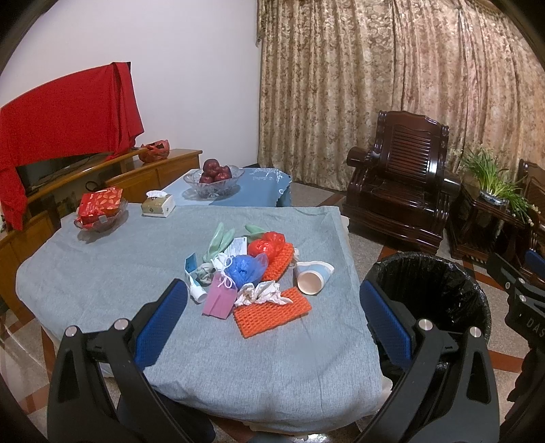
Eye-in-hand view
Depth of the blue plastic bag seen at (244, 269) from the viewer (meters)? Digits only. 0.368
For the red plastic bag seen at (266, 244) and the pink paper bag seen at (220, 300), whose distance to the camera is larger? red plastic bag
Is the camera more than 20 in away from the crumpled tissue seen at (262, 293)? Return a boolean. false
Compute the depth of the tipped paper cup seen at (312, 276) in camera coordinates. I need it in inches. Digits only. 15.4
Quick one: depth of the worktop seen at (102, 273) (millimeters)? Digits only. 425
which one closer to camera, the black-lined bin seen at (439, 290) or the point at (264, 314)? point at (264, 314)
